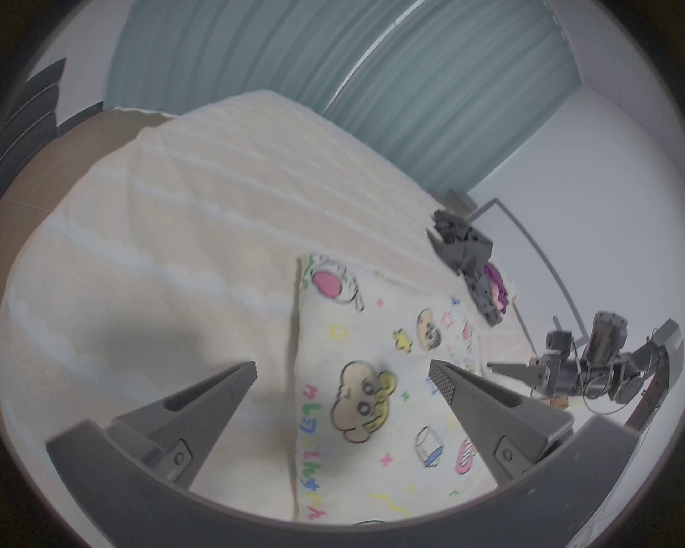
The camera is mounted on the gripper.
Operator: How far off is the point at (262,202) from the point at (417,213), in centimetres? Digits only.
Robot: 55.7
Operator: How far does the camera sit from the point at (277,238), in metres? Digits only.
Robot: 0.177
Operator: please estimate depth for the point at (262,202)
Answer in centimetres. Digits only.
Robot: 19.1
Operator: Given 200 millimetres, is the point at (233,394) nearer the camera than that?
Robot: yes
